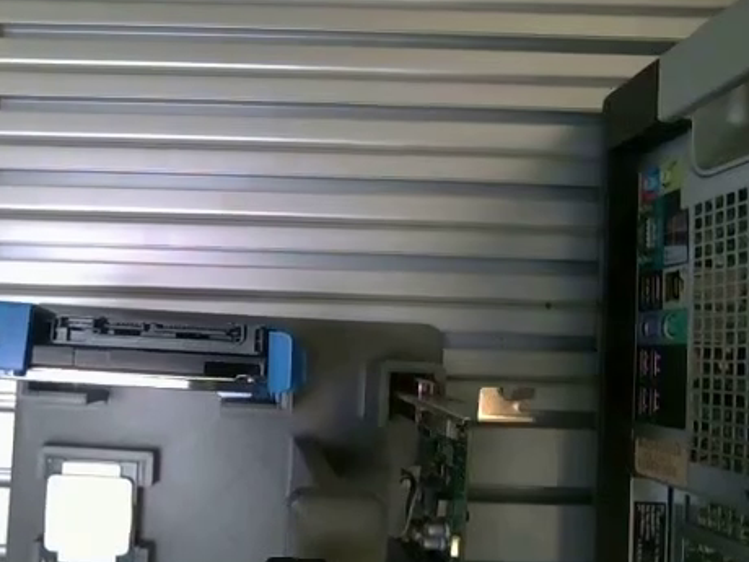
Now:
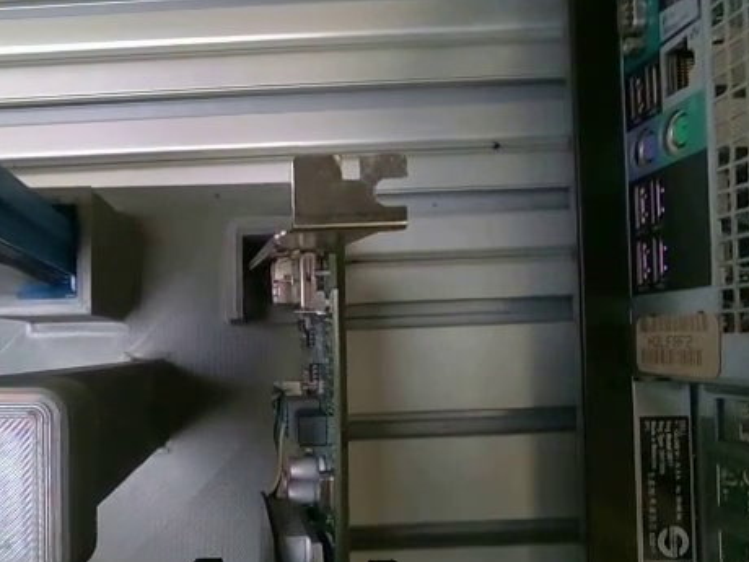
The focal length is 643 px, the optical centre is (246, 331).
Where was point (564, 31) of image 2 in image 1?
[599, 231]
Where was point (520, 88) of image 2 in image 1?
[566, 266]
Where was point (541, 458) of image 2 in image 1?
[565, 522]
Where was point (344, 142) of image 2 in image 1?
[445, 295]
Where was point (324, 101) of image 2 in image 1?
[432, 265]
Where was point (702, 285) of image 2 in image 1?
[679, 428]
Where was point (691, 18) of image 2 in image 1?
[682, 260]
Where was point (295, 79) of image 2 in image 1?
[413, 248]
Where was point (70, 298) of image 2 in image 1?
[275, 404]
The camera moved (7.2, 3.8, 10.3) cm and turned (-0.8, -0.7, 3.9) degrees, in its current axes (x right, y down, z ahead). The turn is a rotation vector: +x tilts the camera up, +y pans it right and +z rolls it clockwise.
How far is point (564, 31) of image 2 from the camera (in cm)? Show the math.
Match in image 1: (599, 231)
Lens distortion: small
With the camera's turn undone = (599, 231) rotated by (0.8, 0.7, -3.9) degrees = (602, 197)
Shift in y = 197 - 31 = 166 px
Pixels from centre = 197 - 331 = -134 px
Depth = (focal length * move down - pixels from centre * move ahead) / shift = (643 * 3.8 - (-134) * 10.3) / 166 = (2443.4 - (-1380.2)) / 166 = 3823.6 / 166 = 23.0 cm
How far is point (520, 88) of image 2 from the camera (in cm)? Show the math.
Match in image 1: (566, 266)
Lens distortion: small
With the camera's turn undone = (566, 266) rotated by (0.8, 0.7, -3.9) degrees = (571, 234)
Shift in y = 234 - 88 = 146 px
Pixels from centre = 234 - 331 = -97 px
Depth = (focal length * move down - pixels from centre * move ahead) / shift = (643 * 3.8 - (-97) * 10.3) / 146 = (2443.4 - (-999.1)) / 146 = 3442.5 / 146 = 23.6 cm
